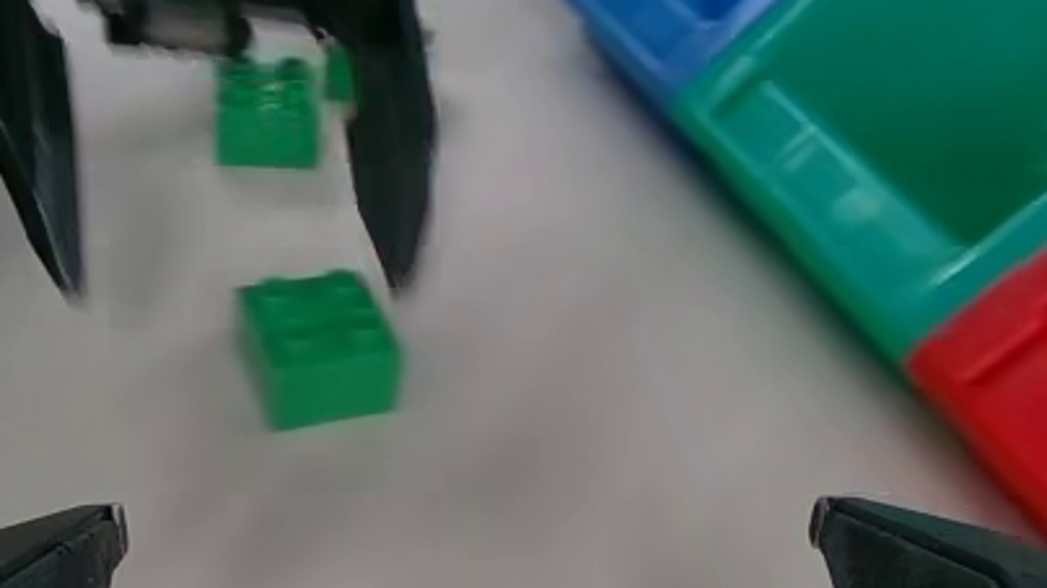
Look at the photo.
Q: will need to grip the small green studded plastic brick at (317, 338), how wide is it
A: I'd estimate 3.4 centimetres.
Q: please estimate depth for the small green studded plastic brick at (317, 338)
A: The camera is 23.1 centimetres from the small green studded plastic brick at (317, 338).
